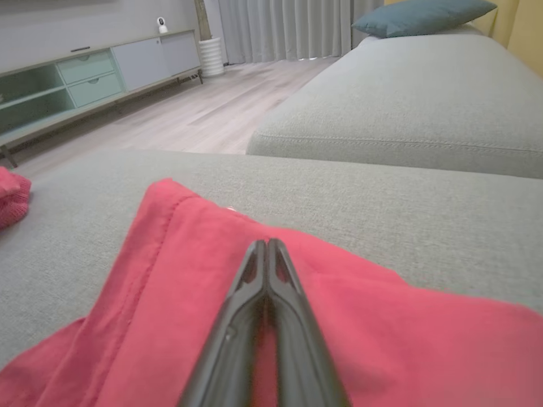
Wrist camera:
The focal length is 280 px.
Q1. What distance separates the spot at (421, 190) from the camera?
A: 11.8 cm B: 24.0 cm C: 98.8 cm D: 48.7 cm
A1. B

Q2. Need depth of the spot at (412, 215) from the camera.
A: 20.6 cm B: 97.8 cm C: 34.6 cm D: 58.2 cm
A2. A

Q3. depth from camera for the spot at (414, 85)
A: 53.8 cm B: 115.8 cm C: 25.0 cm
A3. A

